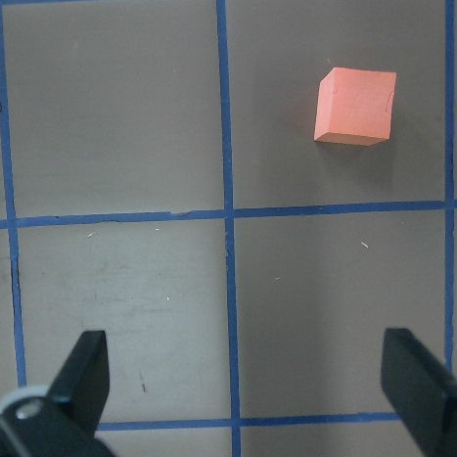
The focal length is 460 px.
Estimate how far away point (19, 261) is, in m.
0.509
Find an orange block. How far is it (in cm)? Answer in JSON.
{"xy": [354, 108], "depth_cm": 43.3}
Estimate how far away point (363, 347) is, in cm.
51.4
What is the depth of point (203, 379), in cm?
51.8
